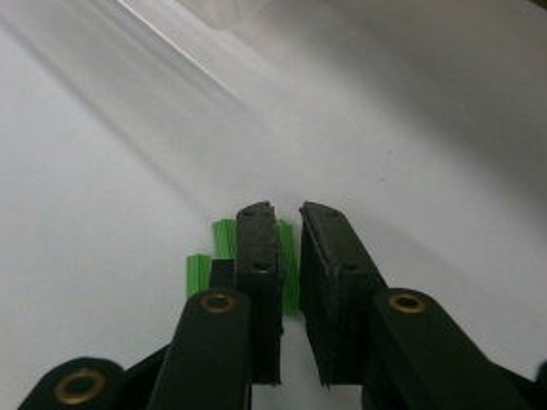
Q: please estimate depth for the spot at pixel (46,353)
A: about 0.105 m
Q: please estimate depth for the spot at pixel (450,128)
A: about 0.128 m
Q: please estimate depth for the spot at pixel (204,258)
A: about 0.112 m
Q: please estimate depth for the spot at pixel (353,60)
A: about 0.137 m
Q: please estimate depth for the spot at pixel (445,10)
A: about 0.144 m
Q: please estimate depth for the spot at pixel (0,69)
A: about 0.137 m
